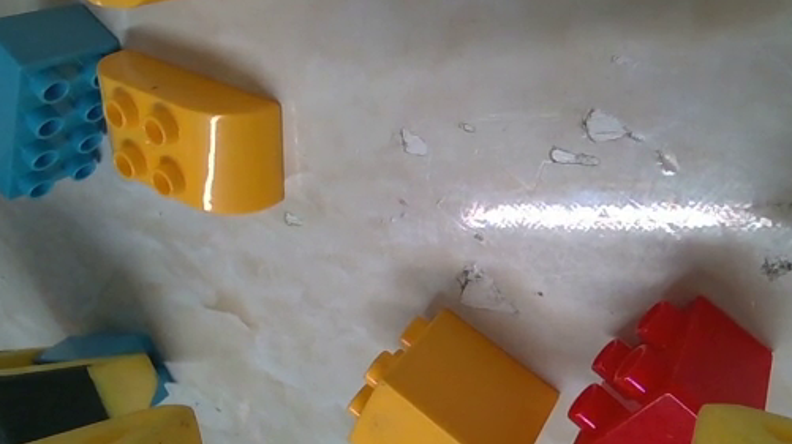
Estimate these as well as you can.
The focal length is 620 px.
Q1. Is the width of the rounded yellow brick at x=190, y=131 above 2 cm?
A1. yes

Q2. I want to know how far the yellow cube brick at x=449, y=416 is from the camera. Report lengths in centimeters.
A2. roughly 14.6 cm

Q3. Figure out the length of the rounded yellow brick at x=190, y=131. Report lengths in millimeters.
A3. roughly 53 mm

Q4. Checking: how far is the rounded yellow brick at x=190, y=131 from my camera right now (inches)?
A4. roughly 6.4 in

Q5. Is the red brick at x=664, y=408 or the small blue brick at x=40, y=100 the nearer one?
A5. the red brick

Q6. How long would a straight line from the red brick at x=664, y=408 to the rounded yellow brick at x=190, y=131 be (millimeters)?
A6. roughly 131 mm

